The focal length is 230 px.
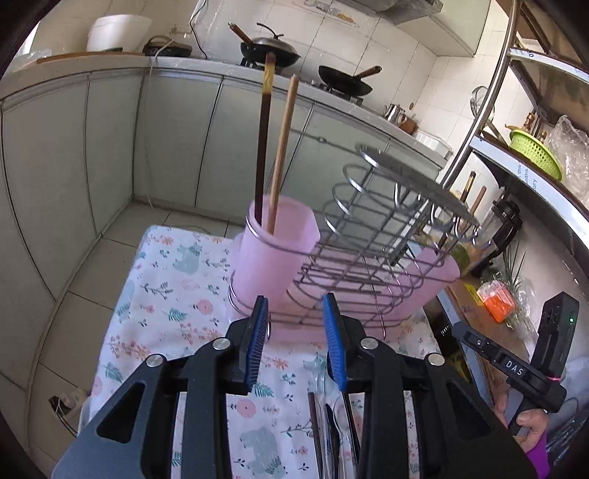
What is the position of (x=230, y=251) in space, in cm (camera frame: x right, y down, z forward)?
(-10.4, 1.4, 35.7)

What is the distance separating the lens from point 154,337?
209 mm

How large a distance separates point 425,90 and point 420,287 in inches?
64.63

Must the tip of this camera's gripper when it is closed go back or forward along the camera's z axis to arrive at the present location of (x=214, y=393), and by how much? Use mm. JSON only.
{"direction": "back", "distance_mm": 80}

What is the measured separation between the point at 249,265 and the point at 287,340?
0.119 metres

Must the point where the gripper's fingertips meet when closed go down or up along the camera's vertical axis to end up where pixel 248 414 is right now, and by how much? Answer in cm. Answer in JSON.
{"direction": "down", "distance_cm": 14.9}

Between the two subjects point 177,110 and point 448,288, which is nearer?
point 448,288

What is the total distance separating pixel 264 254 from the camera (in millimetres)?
175

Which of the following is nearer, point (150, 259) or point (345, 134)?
point (150, 259)

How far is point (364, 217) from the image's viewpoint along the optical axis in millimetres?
1207

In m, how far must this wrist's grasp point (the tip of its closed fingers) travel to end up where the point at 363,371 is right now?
0.070

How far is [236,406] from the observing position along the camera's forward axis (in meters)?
0.190

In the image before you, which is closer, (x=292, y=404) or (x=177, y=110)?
(x=292, y=404)

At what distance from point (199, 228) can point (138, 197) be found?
0.413 metres

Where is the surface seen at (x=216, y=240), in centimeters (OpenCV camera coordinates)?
(-13.0, -0.4, 36.2)

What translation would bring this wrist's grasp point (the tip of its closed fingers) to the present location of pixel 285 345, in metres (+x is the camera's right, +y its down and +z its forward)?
(-0.011, 0.099, 0.144)

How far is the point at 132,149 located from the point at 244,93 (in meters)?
0.600

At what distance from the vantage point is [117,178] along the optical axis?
77.6 cm

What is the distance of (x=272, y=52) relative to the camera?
0.803 m

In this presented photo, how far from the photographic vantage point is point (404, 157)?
0.978 meters

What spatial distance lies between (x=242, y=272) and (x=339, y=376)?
0.510 ft

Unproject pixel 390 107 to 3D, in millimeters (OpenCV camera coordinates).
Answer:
(581, -820, 1105)

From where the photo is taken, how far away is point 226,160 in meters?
0.946

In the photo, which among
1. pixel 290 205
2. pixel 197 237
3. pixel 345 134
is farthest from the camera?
pixel 345 134

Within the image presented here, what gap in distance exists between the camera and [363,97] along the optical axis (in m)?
1.254

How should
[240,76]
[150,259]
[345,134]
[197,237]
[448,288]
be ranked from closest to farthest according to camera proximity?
[150,259]
[197,237]
[448,288]
[240,76]
[345,134]

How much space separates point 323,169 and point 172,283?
89.4 centimetres
